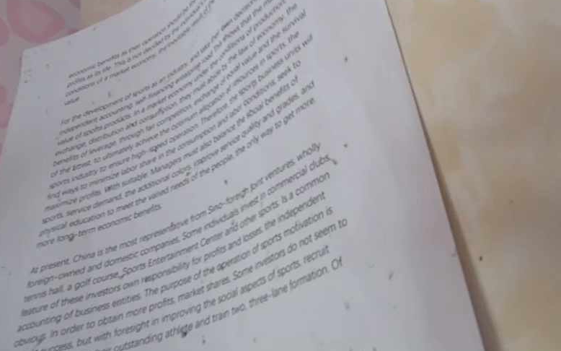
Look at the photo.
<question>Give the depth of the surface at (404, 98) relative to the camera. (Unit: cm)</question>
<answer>14.4 cm</answer>
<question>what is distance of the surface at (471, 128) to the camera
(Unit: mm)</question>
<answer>120 mm</answer>
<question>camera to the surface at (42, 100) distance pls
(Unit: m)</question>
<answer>0.327 m</answer>
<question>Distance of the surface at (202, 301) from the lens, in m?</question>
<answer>0.200 m</answer>
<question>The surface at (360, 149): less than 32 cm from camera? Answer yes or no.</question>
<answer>yes</answer>
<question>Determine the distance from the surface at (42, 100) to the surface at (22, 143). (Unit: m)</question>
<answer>0.026 m</answer>
